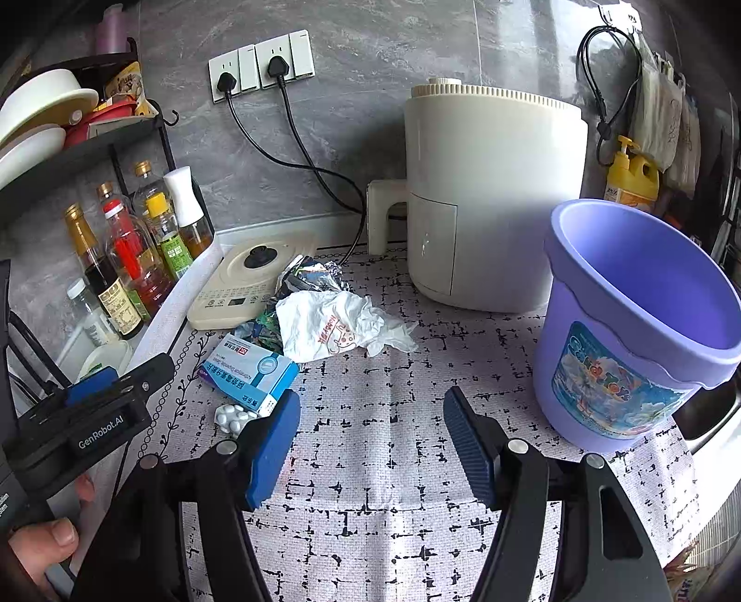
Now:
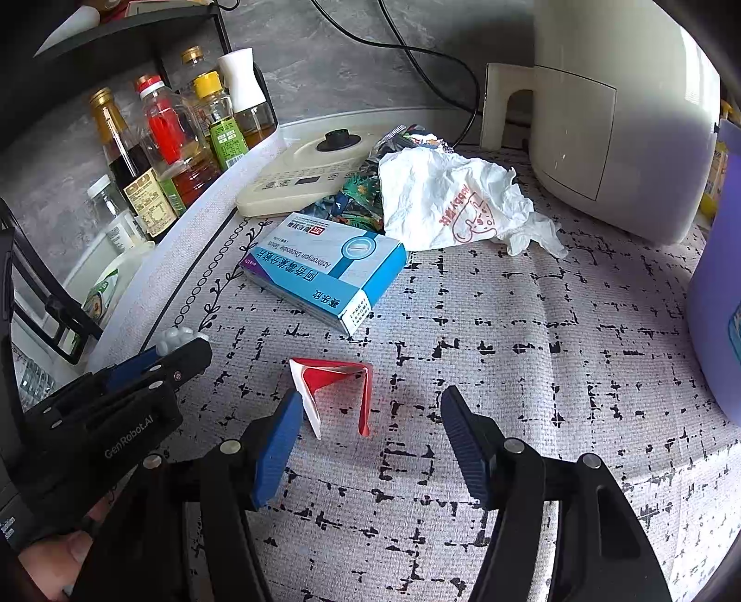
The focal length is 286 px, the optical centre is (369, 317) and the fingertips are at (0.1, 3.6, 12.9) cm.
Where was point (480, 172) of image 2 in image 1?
[344, 304]
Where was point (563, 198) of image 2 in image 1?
[428, 295]
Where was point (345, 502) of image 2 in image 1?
[270, 512]
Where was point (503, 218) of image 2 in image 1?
[358, 336]
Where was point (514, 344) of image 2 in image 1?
[363, 420]
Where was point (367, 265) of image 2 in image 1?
[272, 378]
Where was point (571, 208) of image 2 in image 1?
[434, 302]
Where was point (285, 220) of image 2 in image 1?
[223, 339]
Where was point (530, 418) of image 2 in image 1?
[369, 463]
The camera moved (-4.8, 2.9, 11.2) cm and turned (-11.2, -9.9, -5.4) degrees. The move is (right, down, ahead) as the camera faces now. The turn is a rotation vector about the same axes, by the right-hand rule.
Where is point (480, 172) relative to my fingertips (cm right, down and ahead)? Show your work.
In image 1: (344, 304)
Lens distortion: too large to triangulate
Estimated depth: about 16.3 cm
Right of the camera: about 7.4 cm
Down from the camera: about -9.7 cm
Offset = (right, down, depth) - fingertips = (7.4, -9.7, 16.3) - (0.1, 3.6, 12.9) = (7.3, -13.3, 3.4) cm
Would the fingertips close on that exact spot? no
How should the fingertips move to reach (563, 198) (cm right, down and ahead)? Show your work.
In image 1: (428, 295)
Lens distortion: too large to triangulate
Estimated depth: about 20.5 cm
Right of the camera: about 18.2 cm
Down from the camera: about -11.1 cm
Offset = (right, down, depth) - fingertips = (18.2, -11.1, 20.5) - (0.1, 3.6, 12.9) = (18.1, -14.7, 7.6) cm
Would the fingertips close on that exact spot? no
